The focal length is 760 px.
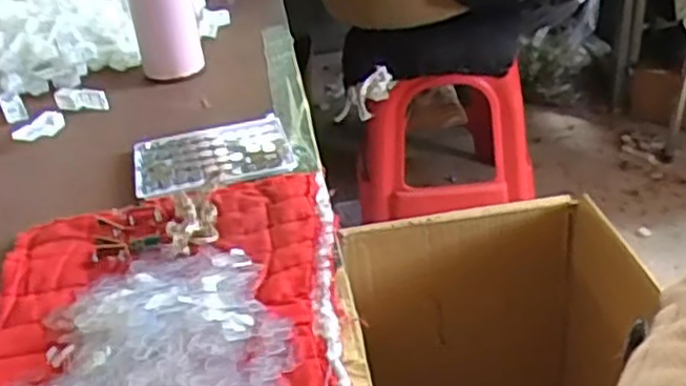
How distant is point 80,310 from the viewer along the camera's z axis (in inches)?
18.77

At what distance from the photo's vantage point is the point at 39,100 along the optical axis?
2.653 feet

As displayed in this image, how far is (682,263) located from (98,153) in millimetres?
1291

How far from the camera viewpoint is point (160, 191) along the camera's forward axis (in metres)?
0.609

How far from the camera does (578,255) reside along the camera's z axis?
98.7cm

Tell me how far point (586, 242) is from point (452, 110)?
798mm

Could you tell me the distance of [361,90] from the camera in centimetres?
143.1

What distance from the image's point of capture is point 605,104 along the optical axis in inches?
83.49

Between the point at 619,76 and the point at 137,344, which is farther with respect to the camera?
the point at 619,76

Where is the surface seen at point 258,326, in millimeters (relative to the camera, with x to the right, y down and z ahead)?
(-50, 80, 457)

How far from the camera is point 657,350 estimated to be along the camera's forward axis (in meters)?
0.323

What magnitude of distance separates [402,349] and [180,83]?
464 millimetres

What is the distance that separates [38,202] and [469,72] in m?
0.957

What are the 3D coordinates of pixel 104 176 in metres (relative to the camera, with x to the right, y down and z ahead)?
(-0.209, -0.015, 0.670)

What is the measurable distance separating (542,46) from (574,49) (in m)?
0.091

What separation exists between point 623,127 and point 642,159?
6.44 inches

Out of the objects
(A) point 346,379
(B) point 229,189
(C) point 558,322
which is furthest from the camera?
(C) point 558,322

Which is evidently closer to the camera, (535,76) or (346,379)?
(346,379)

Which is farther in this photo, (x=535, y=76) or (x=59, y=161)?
(x=535, y=76)

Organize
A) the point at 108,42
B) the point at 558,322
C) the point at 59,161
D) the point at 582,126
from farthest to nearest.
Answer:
the point at 582,126 → the point at 558,322 → the point at 108,42 → the point at 59,161

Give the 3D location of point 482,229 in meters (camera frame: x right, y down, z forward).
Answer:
(0.171, 0.045, 0.929)

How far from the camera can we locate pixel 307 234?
0.540 meters

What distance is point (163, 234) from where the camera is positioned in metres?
0.547
